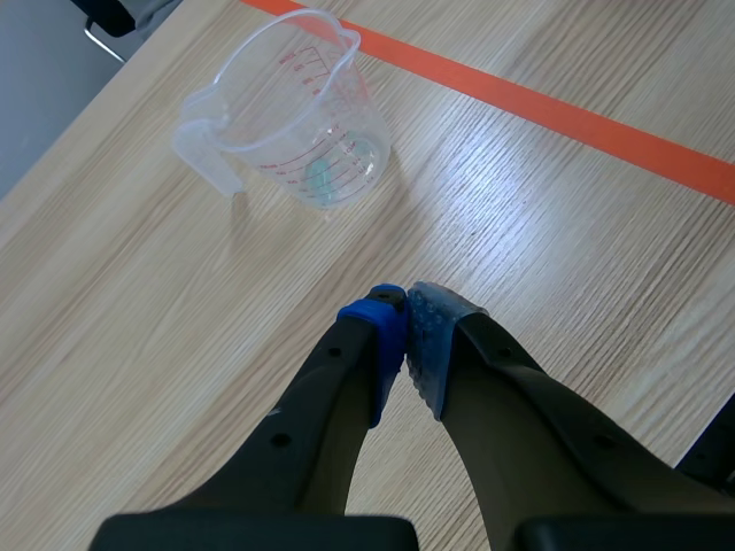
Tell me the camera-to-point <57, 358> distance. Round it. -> 35 cm
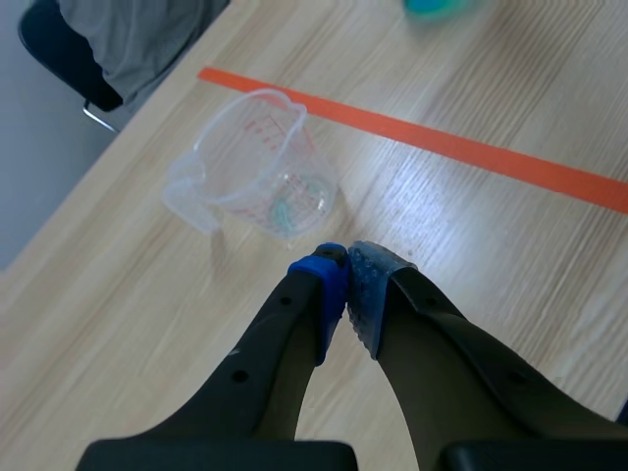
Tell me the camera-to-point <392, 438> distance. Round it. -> 22 cm
